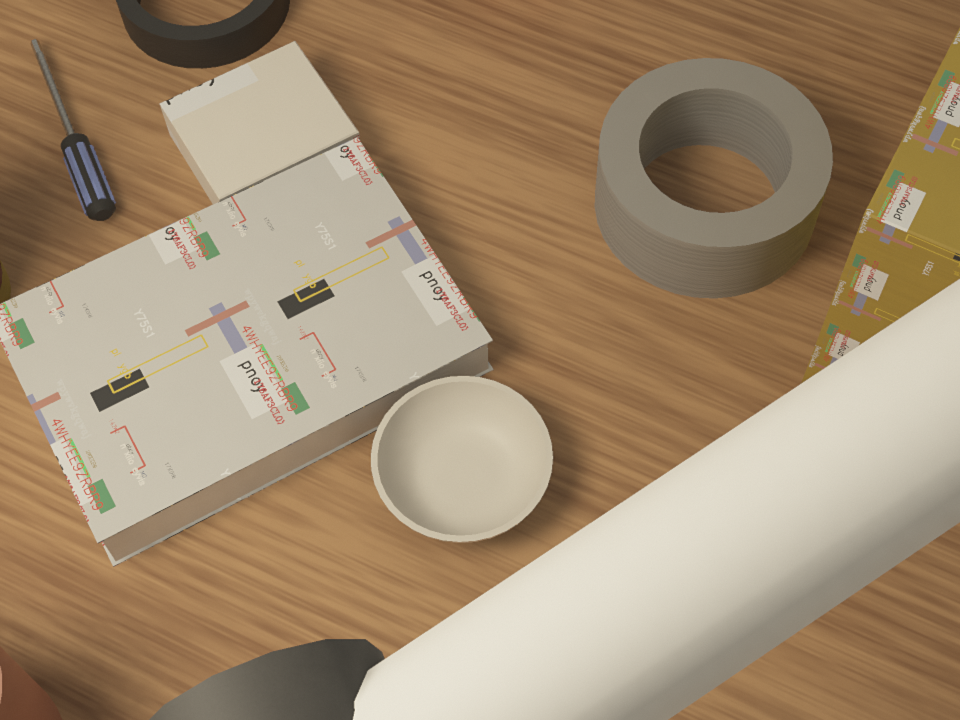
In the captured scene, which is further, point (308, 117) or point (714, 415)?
point (308, 117)

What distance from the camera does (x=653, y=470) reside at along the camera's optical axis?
710 mm

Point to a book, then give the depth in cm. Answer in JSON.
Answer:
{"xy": [236, 346], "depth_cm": 71.1}

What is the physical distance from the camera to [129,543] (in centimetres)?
68.5

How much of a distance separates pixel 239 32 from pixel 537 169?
0.181 m

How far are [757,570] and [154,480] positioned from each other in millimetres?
406

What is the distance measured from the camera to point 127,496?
2.215 feet

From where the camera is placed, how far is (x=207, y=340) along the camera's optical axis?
71.3 centimetres

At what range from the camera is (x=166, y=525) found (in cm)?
69.0

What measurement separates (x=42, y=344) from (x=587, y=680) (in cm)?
45.8

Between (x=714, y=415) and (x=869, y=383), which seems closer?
(x=869, y=383)

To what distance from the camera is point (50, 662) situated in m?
0.671

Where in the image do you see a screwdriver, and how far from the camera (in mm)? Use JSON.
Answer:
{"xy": [79, 154], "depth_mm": 785}

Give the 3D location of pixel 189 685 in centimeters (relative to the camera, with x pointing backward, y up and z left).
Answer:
(-66.5, -14.5, 13.0)

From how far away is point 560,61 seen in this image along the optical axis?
2.718 ft

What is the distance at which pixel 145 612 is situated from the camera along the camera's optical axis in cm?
68.1

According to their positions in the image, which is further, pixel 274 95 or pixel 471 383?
pixel 274 95

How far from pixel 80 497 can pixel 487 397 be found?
193mm

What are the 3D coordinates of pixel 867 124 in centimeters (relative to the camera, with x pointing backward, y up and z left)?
(-80.4, 12.7, -20.9)
